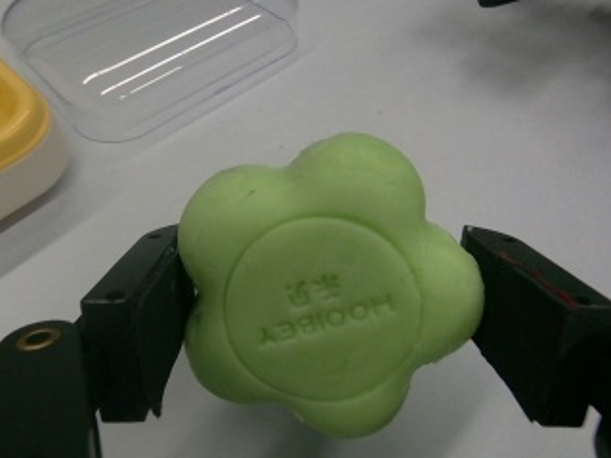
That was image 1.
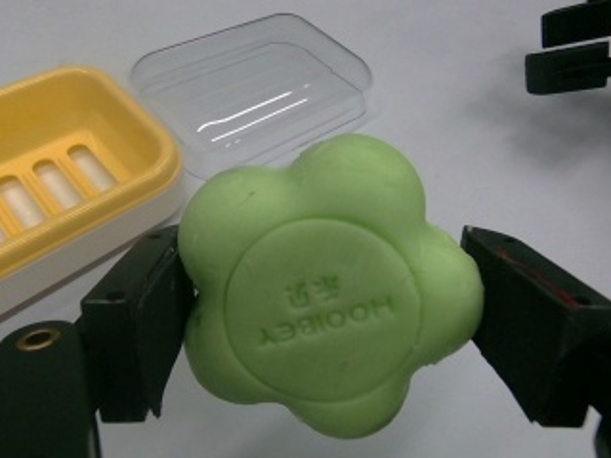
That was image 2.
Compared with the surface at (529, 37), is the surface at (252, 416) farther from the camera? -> Nope
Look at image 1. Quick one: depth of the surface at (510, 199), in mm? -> 231 mm
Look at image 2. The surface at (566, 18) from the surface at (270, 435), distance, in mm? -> 368 mm
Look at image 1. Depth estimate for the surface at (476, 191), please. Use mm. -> 233 mm
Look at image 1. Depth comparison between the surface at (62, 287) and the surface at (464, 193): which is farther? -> The surface at (464, 193)
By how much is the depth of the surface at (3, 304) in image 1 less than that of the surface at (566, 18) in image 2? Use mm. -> 158 mm
